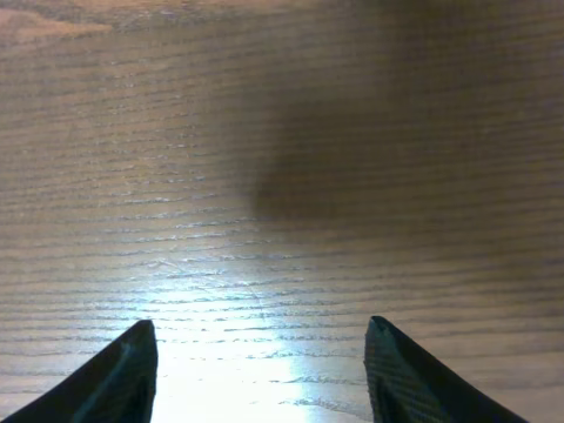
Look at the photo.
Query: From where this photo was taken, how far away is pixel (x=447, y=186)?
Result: 16.3 centimetres
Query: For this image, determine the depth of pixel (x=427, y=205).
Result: 16.3 centimetres
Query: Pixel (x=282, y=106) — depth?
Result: 16.1 centimetres
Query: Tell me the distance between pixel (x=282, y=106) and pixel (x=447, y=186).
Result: 7.6 centimetres
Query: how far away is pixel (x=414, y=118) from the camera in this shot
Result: 16.2 centimetres
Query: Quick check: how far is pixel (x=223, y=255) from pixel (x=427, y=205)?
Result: 8.8 centimetres
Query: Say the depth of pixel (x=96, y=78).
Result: 16.0 centimetres
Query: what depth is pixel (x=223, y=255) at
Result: 16.2 centimetres
